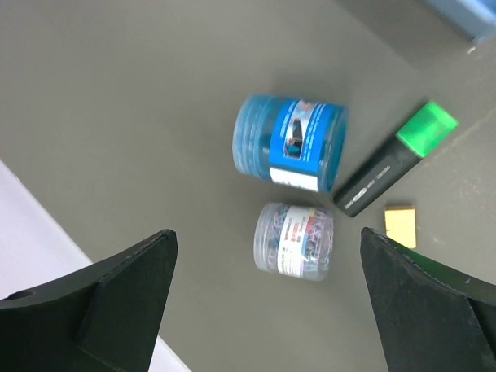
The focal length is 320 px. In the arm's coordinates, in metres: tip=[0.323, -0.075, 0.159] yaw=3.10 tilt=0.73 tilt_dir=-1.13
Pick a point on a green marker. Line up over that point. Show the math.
Green marker: at (404, 150)
Spot straight below the gripper: (319, 193)
Offset right in the image ≈ 0.055 m
Offset up in the image ≈ 0.030 m
Image right, in the arm's axes = (cos(yaw), sin(yaw)) = (cos(3.10), sin(3.10)) = (-0.999, 0.042)
Image up, in the arm's axes = (-sin(yaw), cos(yaw)) = (-0.042, -0.999)
Move = offset right × image right + offset up × image up = 0.055 × (-0.999, 0.042) + 0.030 × (-0.042, -0.999) = (-0.056, -0.028) m
New position = tip + move = (0.323, -0.075) + (-0.056, -0.028) = (0.267, -0.103) m
Length of the move = √((-0.056)² + (-0.028)²) = 0.063 m
Lined up before the move (within 0.02 m)? 0.063 ≥ 0.02, so no
